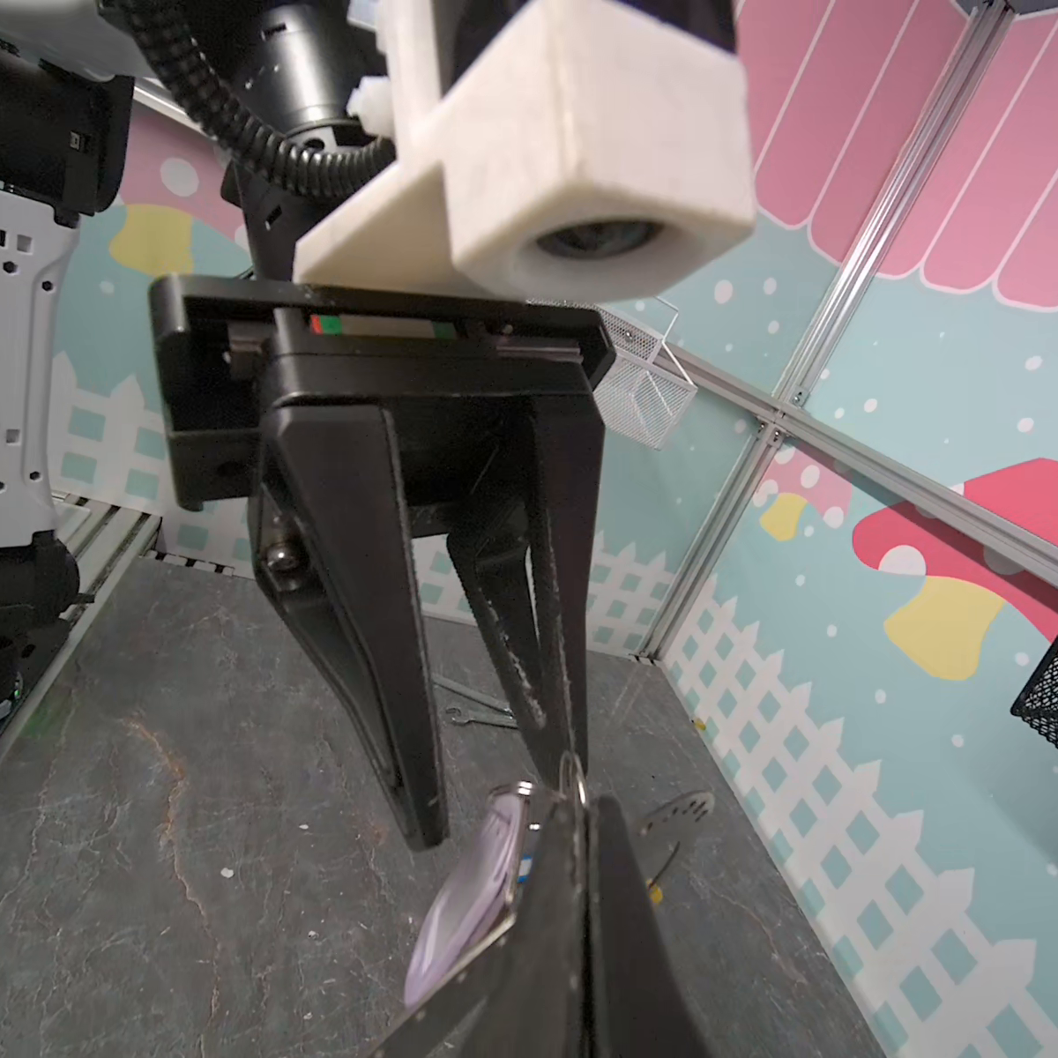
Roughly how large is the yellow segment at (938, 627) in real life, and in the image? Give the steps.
Physical size: about 9.6 cm
Edge pixels: (921, 667), (959, 580)
Size in the image = sqrt((959 - 921)^2 + (667 - 580)^2) = 95 px
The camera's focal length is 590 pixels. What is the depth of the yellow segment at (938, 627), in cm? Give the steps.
Distance = focal length * physical size / size in the image = 590 * 9.6 / 95 = 59.6 cm
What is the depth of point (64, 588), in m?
0.409
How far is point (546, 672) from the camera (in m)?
0.144
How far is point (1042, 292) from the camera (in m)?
0.633
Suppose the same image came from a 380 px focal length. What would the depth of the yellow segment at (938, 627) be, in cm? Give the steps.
Distance = focal length * physical size / size in the image = 380 * 9.6 / 95 = 38.4 cm
